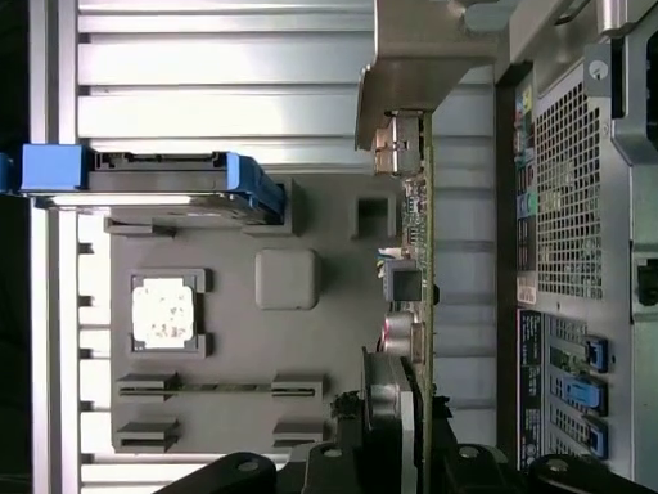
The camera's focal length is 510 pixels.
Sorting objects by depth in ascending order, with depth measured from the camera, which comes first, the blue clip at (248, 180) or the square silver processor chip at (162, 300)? the blue clip
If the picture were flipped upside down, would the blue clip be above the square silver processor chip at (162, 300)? no
